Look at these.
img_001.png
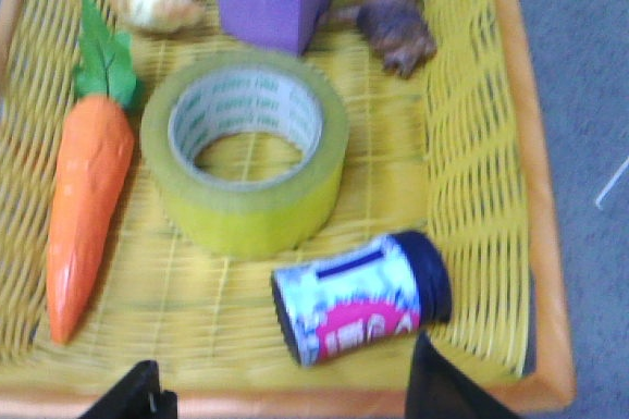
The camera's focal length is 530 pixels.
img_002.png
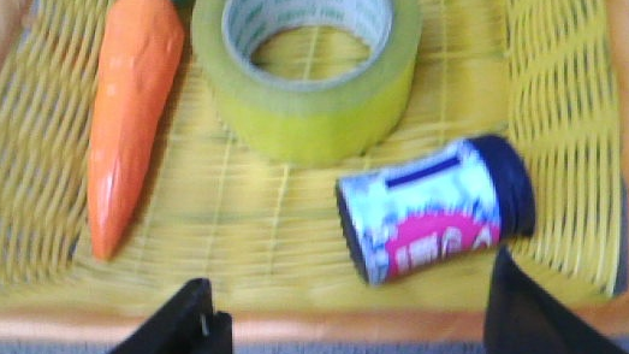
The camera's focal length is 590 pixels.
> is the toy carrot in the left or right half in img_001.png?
left
